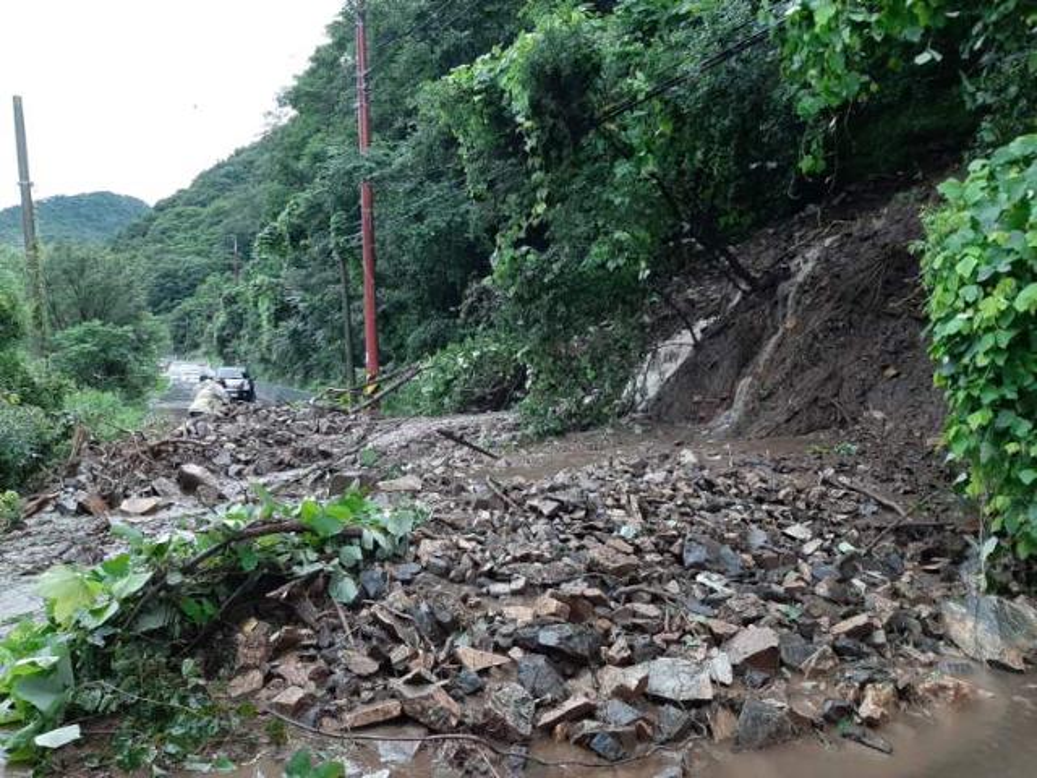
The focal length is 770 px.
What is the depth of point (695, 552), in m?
4.945
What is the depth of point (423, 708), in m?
3.389
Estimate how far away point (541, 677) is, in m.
3.604
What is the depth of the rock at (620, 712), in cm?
342.2
